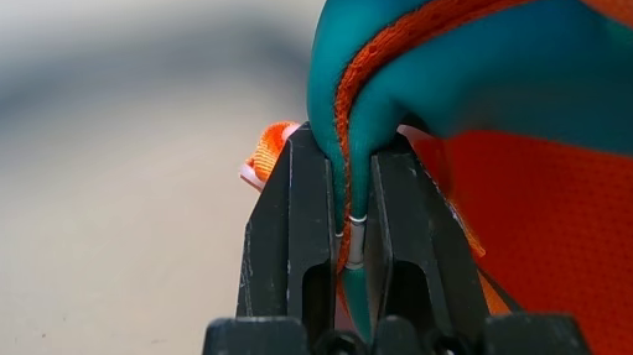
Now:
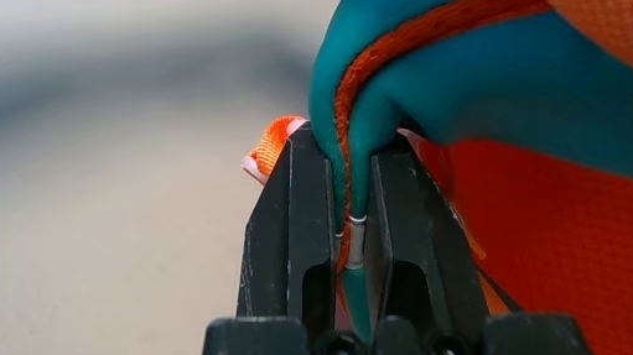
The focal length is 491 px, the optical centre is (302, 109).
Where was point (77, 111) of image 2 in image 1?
[73, 108]
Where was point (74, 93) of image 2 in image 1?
[69, 90]
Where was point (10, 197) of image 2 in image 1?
[11, 197]
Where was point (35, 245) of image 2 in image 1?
[40, 244]
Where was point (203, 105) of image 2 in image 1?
[199, 96]
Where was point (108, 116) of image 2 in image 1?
[104, 112]
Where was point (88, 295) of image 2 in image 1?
[96, 290]
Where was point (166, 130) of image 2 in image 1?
[164, 122]
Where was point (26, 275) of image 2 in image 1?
[33, 274]
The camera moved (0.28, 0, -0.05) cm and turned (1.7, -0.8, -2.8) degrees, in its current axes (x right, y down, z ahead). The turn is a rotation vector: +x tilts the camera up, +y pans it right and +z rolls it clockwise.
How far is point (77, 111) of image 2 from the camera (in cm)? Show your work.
Match in image 1: (73, 108)
Lens distortion: small
Corrected for the turn = (73, 108) rotated by (-1.7, 0.8, 2.8) degrees = (81, 112)
Parallax in x = 81 - 77 = 4 px, too small to triangulate
Depth ≈ 30.7 cm
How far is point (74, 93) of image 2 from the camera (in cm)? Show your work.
Match in image 1: (69, 90)
Lens distortion: small
Corrected for the turn = (69, 90) rotated by (-1.7, 0.8, 2.8) degrees = (78, 94)
Parallax in x = 78 - 74 = 4 px, too small to triangulate
Depth ≈ 31.8 cm
